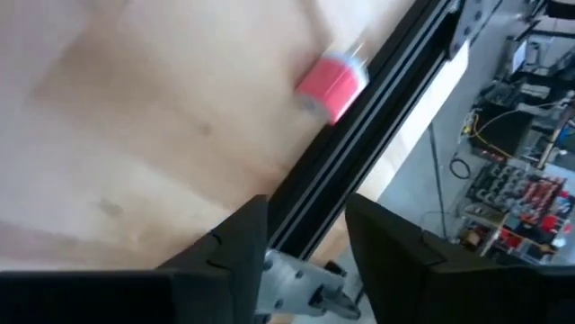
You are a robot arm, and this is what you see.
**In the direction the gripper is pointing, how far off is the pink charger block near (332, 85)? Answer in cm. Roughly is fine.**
8 cm

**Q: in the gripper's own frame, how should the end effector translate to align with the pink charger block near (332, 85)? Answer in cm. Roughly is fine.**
2 cm right, then 4 cm up

